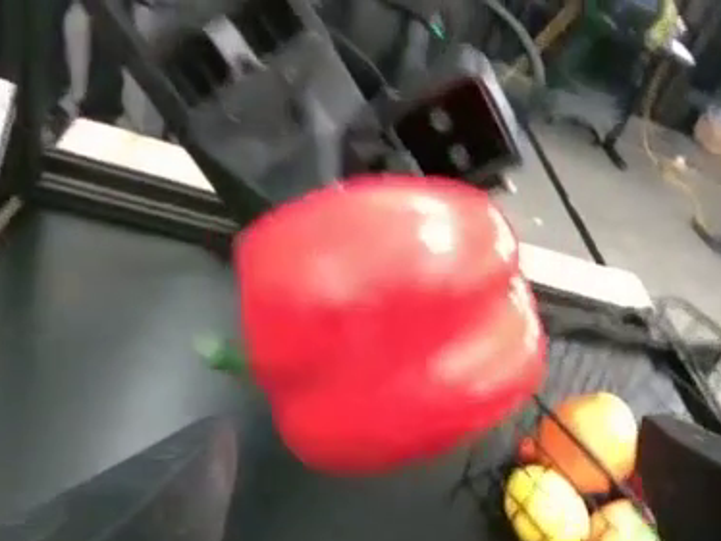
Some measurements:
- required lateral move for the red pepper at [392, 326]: Left
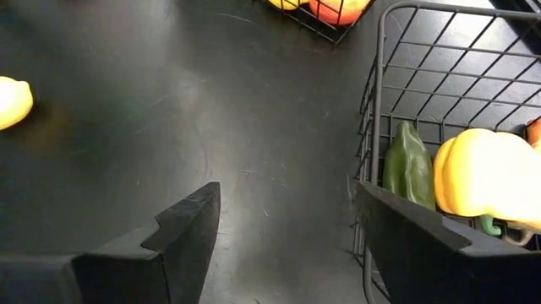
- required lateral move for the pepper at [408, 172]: Right
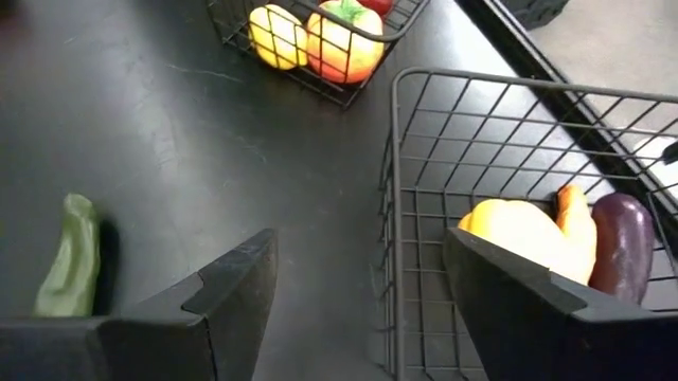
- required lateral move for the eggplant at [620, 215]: Right
